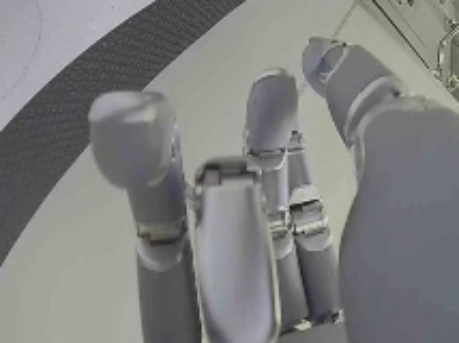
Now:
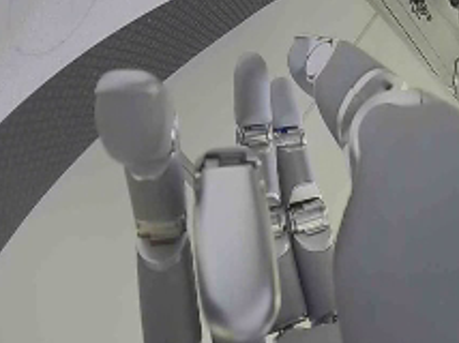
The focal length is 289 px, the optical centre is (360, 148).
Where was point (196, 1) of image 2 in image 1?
[153, 16]
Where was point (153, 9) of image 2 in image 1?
[107, 34]
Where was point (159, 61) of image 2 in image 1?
[122, 82]
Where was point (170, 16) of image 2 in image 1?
[127, 36]
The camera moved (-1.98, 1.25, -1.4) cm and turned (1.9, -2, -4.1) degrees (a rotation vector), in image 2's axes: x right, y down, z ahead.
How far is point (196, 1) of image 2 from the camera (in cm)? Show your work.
Match in image 1: (153, 16)
Lens distortion: too large to triangulate
Estimated depth ≈ 27.5 cm
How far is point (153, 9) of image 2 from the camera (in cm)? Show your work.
Match in image 1: (107, 34)
Lens distortion: too large to triangulate
Estimated depth ≈ 21.3 cm
